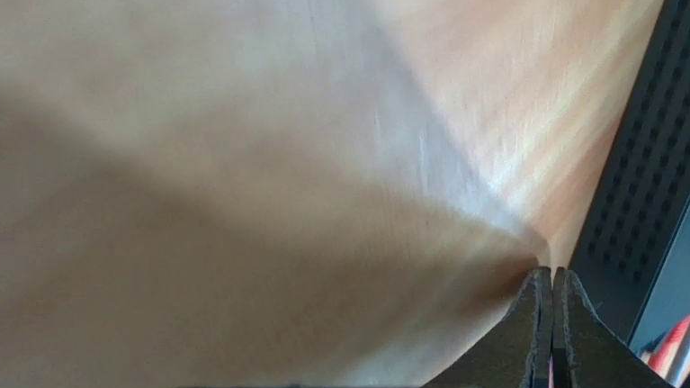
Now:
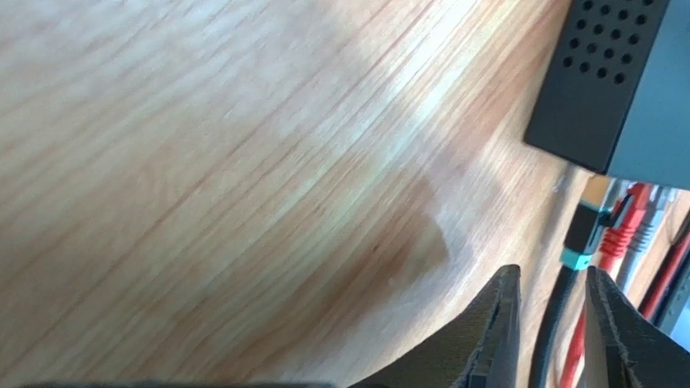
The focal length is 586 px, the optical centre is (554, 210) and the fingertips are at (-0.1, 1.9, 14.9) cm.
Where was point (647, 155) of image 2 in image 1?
[689, 284]
